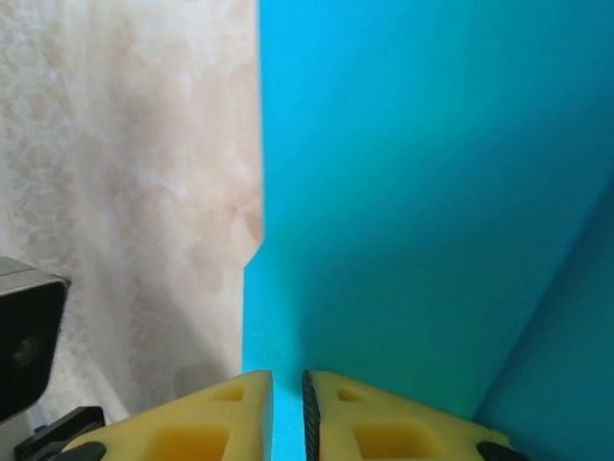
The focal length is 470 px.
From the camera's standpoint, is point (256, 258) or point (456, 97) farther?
point (256, 258)

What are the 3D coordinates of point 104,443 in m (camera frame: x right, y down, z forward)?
(-0.027, 0.029, 0.063)

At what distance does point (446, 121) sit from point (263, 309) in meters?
0.06

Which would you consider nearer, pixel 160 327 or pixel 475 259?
pixel 475 259

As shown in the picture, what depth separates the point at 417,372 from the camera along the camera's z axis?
74mm

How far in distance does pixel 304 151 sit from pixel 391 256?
0.03 meters

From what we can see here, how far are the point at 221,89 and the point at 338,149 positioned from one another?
46mm

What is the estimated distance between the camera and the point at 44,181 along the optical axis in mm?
267

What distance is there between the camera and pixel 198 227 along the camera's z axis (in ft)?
0.43

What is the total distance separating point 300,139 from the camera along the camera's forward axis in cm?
8.6

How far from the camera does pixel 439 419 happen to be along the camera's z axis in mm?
71

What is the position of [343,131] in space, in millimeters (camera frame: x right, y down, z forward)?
(6, -16, 77)

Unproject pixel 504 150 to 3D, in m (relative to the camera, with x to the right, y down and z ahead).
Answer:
(0.024, -0.010, 0.058)

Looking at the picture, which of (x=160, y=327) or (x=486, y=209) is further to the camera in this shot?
(x=160, y=327)

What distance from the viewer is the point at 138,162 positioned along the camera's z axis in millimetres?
157

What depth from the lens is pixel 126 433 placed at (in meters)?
0.07

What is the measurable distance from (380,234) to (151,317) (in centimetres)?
12.4

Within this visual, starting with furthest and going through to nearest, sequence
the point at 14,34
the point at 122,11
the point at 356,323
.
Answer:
the point at 14,34, the point at 122,11, the point at 356,323

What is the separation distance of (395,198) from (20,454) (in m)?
0.16

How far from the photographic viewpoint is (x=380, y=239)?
0.07m

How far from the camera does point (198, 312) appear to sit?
142mm

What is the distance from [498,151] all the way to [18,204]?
1.222ft

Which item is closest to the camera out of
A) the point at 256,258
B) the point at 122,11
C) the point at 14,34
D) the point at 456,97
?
the point at 456,97
